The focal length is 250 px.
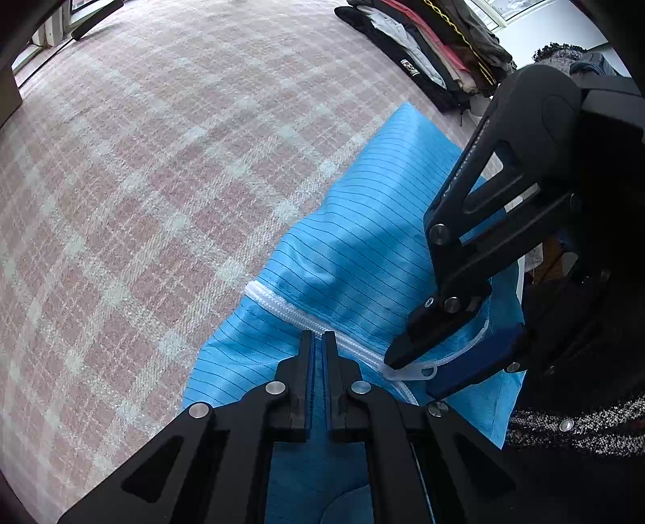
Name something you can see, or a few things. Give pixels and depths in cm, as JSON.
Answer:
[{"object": "checked carpet", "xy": [141, 181], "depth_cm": 25.3}]

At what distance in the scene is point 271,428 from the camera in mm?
62

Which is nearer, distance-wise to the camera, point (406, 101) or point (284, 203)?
point (284, 203)

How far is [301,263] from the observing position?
12.4 cm

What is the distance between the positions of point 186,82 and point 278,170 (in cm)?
24.9

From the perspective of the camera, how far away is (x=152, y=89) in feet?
0.86

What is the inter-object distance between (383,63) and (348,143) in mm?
427

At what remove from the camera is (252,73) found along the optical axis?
34.6 cm

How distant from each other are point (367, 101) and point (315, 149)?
226mm

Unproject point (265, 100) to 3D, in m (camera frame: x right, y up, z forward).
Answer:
(-0.091, 0.291, 0.347)

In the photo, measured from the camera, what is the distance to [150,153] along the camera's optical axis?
0.857ft

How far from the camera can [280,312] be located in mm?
116

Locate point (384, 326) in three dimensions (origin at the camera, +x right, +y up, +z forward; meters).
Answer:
(0.035, -0.030, 0.127)

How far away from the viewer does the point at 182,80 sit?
0.944ft

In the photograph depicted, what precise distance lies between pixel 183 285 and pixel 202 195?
0.12 m

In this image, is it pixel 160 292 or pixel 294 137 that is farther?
pixel 294 137

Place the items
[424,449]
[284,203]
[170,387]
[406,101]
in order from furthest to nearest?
[406,101]
[284,203]
[170,387]
[424,449]

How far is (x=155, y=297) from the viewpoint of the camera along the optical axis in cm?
24.7
